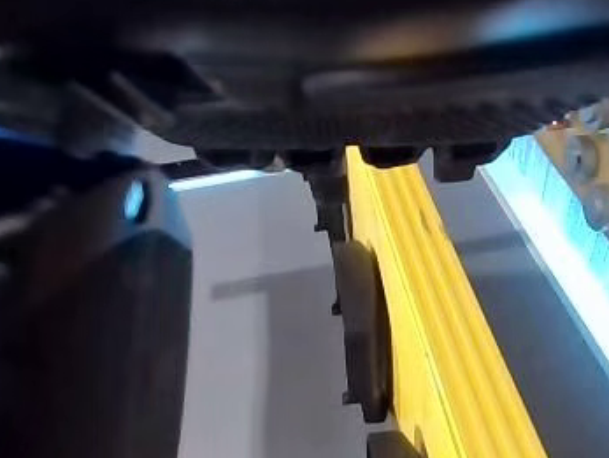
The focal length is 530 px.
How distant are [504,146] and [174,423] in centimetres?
6.7

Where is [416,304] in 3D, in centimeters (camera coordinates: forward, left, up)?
(32.9, -7.1, -4.8)

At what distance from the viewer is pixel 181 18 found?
0.05 meters

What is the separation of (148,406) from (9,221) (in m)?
0.03

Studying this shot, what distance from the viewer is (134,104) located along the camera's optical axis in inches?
2.37

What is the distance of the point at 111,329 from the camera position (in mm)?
62

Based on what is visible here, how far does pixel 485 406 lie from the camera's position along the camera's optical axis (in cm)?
28.0

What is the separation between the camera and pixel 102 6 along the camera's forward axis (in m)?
0.05

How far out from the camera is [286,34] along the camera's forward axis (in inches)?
2.05

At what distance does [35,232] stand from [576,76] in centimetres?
5.8

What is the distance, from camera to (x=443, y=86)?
0.06 meters

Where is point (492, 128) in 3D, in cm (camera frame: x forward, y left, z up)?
(7.1, -2.5, 1.3)

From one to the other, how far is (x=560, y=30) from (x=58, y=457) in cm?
6.6

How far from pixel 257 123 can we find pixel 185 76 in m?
0.01

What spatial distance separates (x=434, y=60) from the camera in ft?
0.18

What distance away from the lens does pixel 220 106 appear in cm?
6.2

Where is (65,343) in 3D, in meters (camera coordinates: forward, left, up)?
(0.055, 0.025, -0.012)
